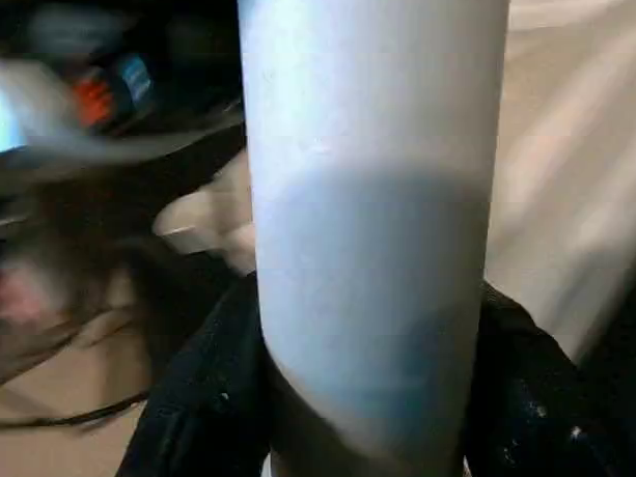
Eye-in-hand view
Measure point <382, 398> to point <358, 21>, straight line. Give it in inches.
about 2.2 inches
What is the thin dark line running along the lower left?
It looks like a cord.
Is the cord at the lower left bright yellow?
No, it's black.
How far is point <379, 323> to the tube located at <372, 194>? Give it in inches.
about 0.8 inches
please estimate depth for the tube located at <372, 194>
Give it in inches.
about 2.2 inches
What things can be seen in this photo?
A white cylinder, black gripper fingers, a dark cord, beige fabric-like material and a blurry background.
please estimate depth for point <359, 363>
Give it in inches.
about 2.6 inches
